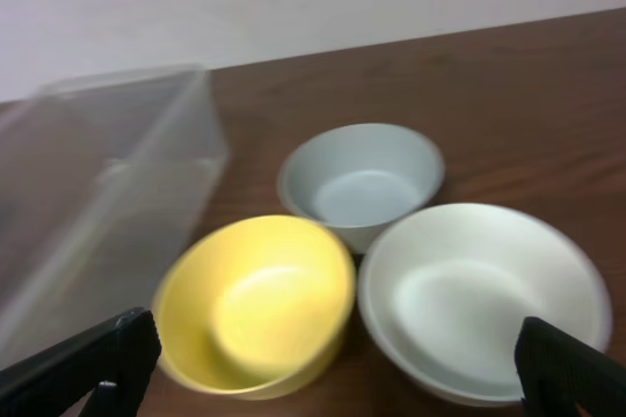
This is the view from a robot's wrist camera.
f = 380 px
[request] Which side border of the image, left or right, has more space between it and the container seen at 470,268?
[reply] left
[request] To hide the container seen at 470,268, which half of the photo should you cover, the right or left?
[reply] right
